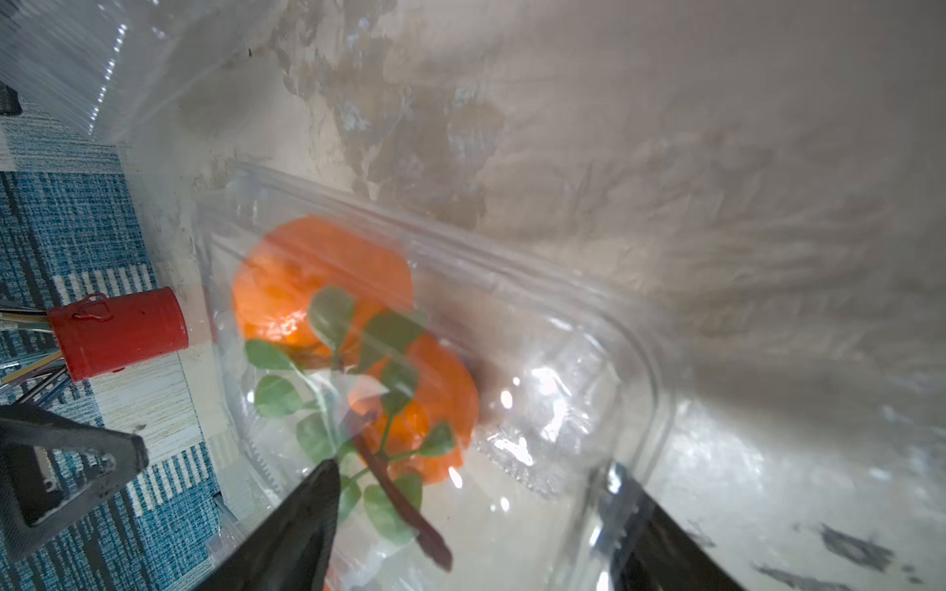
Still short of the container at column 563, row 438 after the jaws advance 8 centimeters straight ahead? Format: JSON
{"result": false}
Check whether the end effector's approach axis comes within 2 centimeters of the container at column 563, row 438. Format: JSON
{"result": false}
